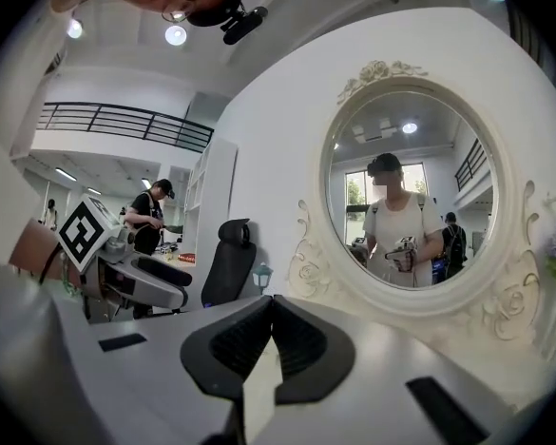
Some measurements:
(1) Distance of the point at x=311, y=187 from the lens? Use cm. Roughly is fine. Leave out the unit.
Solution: 43
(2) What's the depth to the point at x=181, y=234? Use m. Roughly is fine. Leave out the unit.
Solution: 2.06
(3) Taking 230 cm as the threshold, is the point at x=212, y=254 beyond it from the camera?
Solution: Nope
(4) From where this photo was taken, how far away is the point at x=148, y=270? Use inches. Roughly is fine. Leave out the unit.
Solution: 7
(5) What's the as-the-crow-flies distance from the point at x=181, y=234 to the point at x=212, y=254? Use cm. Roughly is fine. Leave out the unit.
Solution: 140
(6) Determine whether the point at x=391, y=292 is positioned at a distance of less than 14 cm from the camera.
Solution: Nope
